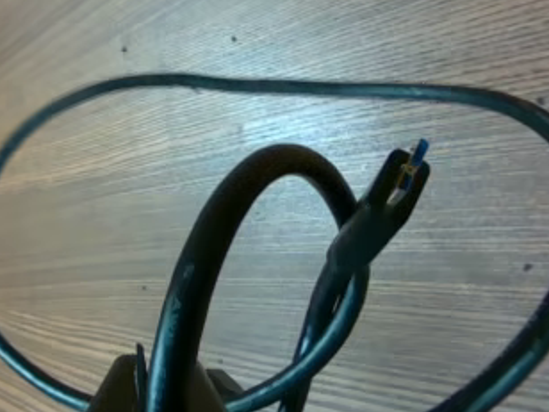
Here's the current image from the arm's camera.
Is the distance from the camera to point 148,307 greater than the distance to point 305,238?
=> Yes.
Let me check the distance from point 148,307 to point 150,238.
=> Approx. 5.1 cm.
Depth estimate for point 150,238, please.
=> Approx. 41.1 cm.
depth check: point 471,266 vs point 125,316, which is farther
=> Point 125,316.
